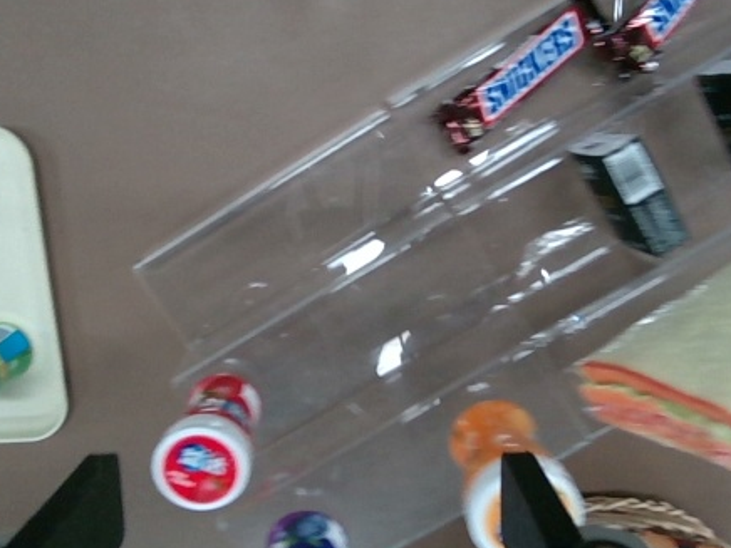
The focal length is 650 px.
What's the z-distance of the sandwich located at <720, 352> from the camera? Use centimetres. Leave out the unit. 32.9
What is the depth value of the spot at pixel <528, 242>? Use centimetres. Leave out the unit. 52.6
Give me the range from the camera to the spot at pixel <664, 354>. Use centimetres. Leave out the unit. 35.1
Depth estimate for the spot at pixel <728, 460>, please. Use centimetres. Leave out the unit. 31.9
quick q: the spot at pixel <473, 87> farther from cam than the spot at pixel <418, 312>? no
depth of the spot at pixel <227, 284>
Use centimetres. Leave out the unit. 53.2
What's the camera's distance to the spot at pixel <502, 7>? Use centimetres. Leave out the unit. 48.3
